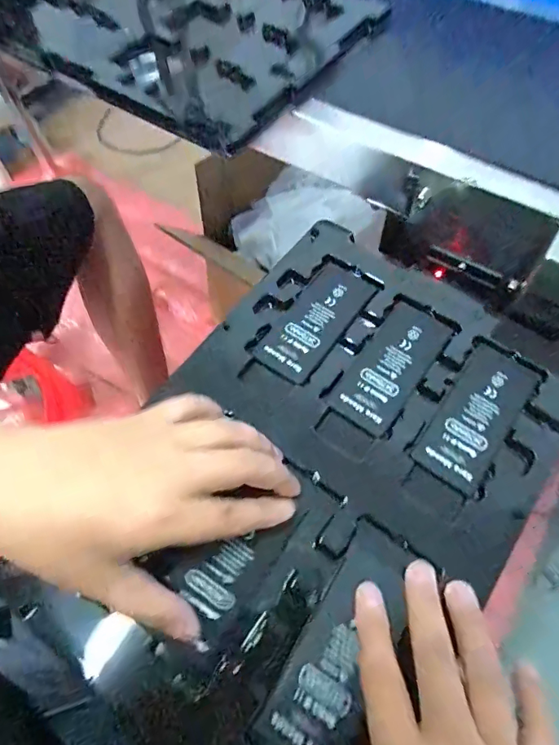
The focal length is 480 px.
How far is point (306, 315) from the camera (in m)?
0.337
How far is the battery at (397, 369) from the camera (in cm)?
32.1
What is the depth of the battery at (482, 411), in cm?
30.2
